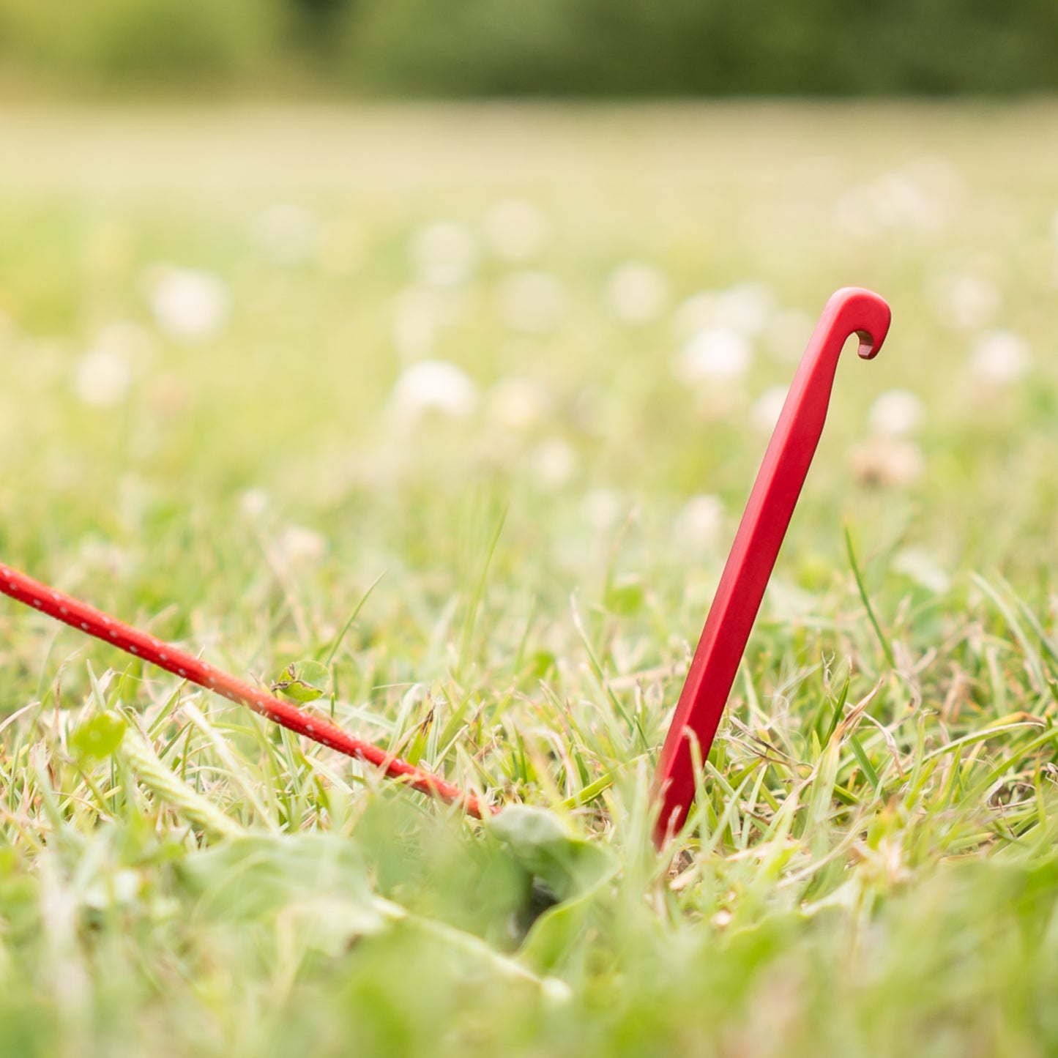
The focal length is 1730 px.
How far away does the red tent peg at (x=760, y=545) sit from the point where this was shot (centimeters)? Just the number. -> 36.6
